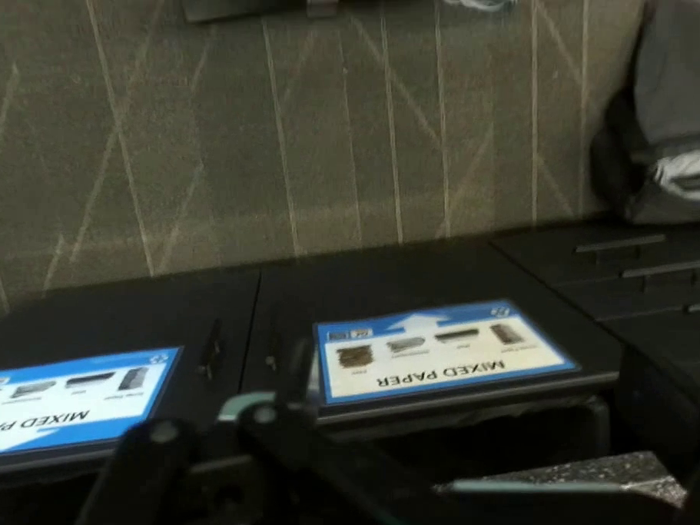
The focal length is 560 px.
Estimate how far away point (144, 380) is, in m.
0.705
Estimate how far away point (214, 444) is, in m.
0.109
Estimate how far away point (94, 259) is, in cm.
117.6
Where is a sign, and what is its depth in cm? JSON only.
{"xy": [451, 347], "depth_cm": 70.1}
